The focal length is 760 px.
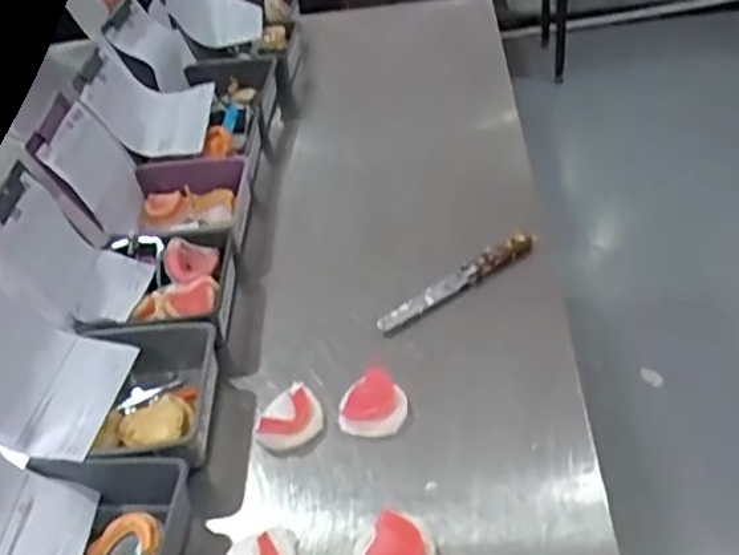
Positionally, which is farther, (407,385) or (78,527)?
(407,385)

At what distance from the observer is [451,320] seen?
0.93 metres

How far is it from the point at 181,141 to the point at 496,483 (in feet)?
2.43

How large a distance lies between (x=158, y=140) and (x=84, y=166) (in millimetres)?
175

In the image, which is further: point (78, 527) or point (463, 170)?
point (463, 170)

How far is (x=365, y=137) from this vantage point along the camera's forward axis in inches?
54.96

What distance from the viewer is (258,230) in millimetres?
1139

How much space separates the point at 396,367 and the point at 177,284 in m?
0.31

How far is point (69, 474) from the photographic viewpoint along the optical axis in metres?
0.74

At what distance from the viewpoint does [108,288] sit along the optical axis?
948 millimetres

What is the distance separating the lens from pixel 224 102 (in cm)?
127.3

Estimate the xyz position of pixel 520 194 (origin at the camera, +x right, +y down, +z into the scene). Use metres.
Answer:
(0.267, -0.146, 1.343)

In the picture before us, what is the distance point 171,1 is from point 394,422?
1026mm

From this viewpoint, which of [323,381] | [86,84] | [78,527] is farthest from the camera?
[86,84]

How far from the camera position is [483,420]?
79.6cm

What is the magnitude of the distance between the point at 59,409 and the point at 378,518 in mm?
353

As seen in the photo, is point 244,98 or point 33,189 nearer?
point 33,189

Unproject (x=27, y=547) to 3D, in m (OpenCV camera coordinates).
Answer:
(-0.302, 0.238, 0.671)

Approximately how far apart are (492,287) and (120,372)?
0.46m

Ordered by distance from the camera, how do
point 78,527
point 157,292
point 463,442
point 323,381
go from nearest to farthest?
point 78,527 < point 463,442 < point 323,381 < point 157,292

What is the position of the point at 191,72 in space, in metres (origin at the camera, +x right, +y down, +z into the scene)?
(-0.346, -0.399, 1.484)

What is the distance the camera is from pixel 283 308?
95.9cm

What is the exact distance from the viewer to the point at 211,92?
1267mm
